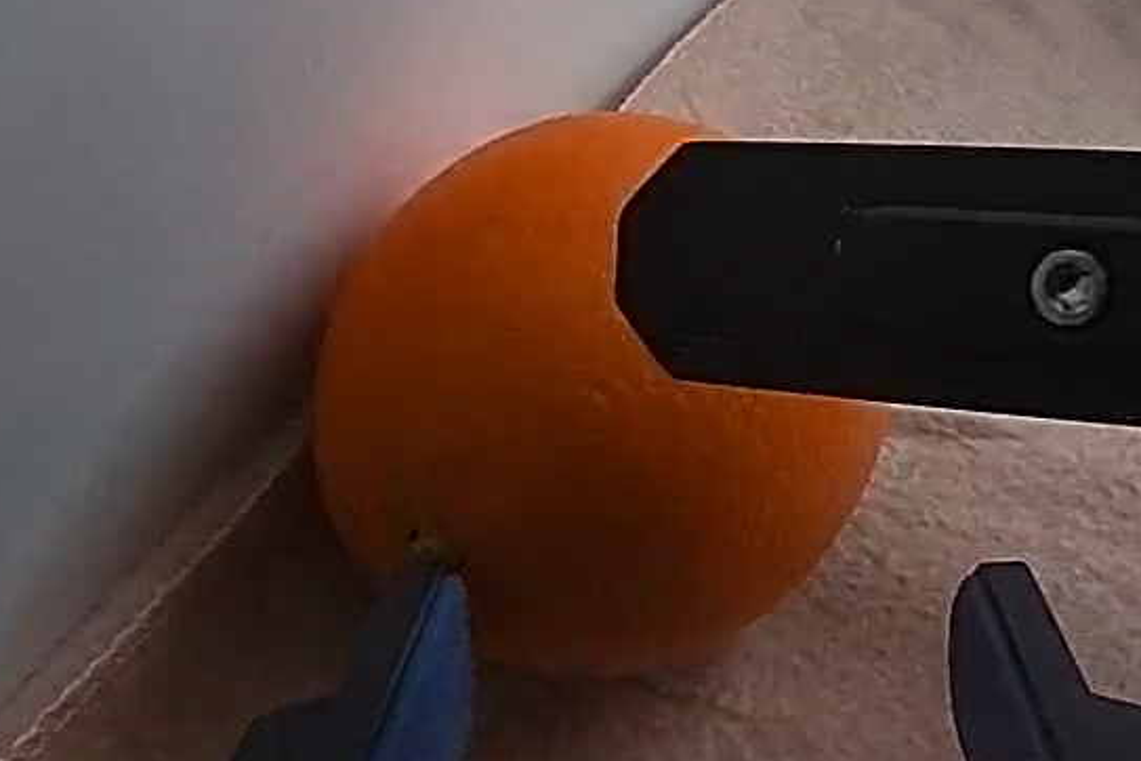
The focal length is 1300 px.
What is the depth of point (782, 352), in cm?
9.8
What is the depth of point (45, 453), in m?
0.116
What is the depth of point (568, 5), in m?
0.193
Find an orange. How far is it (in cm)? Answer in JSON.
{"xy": [616, 511], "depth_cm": 13.3}
